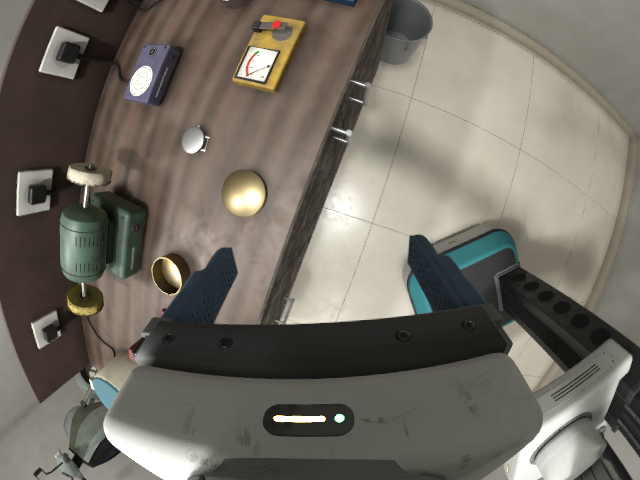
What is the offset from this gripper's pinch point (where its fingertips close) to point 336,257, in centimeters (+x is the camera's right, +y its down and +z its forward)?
(7.5, 7.1, 104.2)

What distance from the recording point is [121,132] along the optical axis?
37.0cm

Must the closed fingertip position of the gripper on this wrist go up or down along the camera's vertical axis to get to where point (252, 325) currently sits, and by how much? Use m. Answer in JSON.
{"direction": "down", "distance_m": 0.017}

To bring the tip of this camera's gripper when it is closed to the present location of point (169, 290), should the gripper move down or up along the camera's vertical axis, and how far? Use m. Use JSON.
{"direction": "down", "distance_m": 0.078}

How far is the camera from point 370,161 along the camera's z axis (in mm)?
1094

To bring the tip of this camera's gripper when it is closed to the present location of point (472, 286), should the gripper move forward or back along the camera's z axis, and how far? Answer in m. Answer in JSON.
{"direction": "back", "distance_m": 0.061}

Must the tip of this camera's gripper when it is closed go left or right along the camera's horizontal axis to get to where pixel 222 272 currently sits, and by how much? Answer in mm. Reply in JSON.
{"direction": "left", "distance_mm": 56}

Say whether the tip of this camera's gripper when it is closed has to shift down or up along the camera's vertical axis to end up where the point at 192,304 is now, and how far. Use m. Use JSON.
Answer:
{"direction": "down", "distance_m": 0.020}

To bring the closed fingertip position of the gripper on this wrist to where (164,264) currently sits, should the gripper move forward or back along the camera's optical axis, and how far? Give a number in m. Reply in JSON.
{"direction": "forward", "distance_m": 0.249}

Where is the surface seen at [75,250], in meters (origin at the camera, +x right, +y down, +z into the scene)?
(-0.363, 0.016, 0.273)

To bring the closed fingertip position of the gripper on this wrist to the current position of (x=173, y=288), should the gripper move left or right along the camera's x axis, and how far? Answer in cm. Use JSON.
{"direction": "left", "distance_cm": 26.0}

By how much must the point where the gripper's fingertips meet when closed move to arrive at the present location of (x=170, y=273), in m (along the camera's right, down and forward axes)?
(-0.265, 0.050, 0.251)

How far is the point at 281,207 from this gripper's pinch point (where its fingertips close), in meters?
0.218

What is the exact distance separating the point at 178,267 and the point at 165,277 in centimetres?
6.9

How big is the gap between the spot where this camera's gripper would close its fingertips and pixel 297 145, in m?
0.231

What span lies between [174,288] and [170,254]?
0.213 ft

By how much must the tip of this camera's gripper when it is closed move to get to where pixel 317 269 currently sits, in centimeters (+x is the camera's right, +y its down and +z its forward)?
(-1.2, 12.8, 106.5)

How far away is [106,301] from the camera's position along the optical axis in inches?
18.19

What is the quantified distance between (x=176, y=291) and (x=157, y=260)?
0.062 meters

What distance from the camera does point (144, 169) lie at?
0.380 meters
